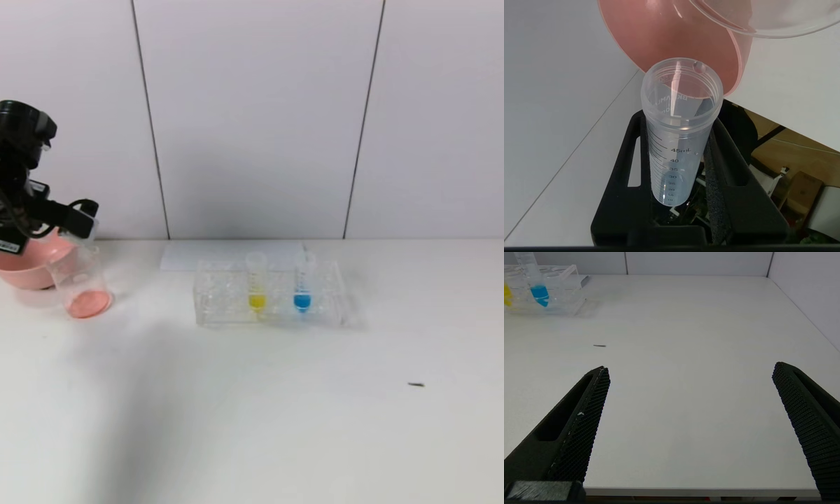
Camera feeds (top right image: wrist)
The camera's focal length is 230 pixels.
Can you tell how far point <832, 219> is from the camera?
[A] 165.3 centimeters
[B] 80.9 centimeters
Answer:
A
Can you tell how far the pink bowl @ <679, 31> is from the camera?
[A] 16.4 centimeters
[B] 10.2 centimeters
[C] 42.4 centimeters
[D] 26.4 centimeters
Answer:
D
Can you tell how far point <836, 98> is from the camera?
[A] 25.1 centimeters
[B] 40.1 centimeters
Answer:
A
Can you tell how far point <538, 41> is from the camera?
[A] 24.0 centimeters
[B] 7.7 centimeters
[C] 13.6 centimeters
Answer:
A
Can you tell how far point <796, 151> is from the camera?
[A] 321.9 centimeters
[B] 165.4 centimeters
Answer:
B
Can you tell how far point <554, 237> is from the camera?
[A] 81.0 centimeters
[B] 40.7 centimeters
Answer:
B
